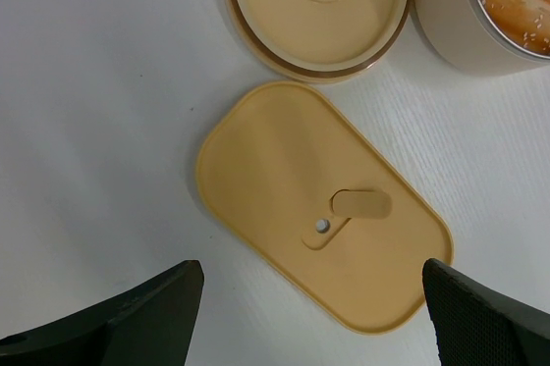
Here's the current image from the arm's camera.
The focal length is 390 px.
**Question:** how far is the bun off the gripper centerline, left or right?
**Answer:** 0.122 m to the right to line up with the bun.

**Question:** the round metal container at [457, 26] less than 0.1 m from the end effector fingertips
**Answer:** no

**Question:** How far is the bun from where the picture was taken?
**Answer:** Around 0.203 m.

**Question:** How much left-right adjustment before the fingers are lined up with the round tan lid at [315, 32]?
**Answer:** 0.003 m to the right to line up with the round tan lid at [315, 32].

**Question:** Looking down the gripper's axis, how far ahead of the tips is the round tan lid at [315, 32]?
**Answer:** Looks like 0.155 m.

